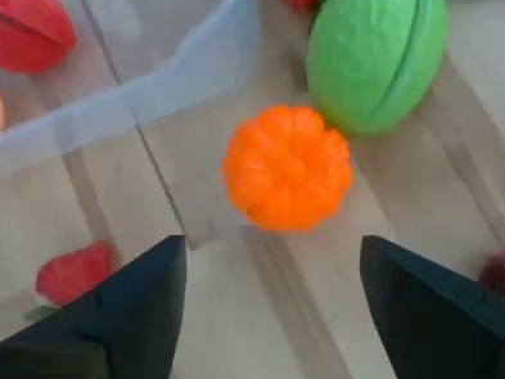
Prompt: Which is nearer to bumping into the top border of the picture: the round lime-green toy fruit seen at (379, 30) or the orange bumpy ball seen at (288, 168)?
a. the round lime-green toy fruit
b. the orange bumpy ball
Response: a.

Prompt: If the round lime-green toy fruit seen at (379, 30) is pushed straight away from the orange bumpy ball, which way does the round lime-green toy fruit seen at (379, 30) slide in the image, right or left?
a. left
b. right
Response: b.

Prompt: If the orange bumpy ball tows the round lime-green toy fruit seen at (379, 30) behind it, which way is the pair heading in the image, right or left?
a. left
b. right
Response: a.

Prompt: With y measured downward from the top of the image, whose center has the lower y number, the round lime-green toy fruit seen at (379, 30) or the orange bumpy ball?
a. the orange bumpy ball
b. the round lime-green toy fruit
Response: b.

